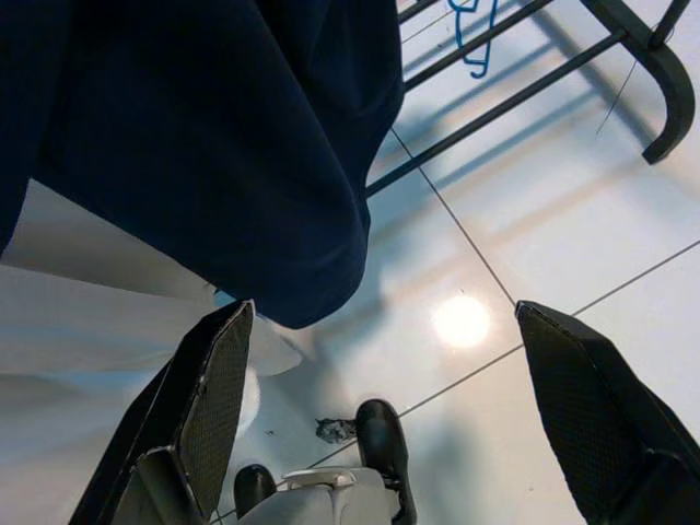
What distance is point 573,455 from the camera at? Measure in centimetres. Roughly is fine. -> It's 8 centimetres away.
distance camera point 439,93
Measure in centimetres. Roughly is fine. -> Roughly 75 centimetres.
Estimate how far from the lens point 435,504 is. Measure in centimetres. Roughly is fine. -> Close to 60 centimetres.
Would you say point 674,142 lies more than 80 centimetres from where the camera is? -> no
